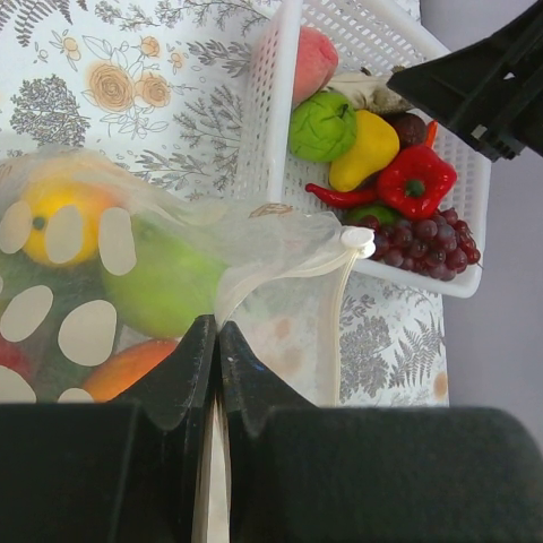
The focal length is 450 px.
Prompt: Which side of the image would the white basket at (373, 34) move toward on its way to the bag at (29, 321), the left or the right?
Response: left

Prompt: If the red pepper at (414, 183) were picked up and set down at the bag at (29, 321), which way would it have moved across the image: left or right?
Response: left

Prompt: Does the width of the red pepper exceed 30 millimeters? True or false?
Response: true

Prompt: The direction from the white basket at (373, 34) to the red pepper in the image: down or up?
Response: down

Prompt: With respect to the camera, is the bag at (29, 321) moved farther or closer when it's brought to the white basket at (373, 34)?
Response: farther

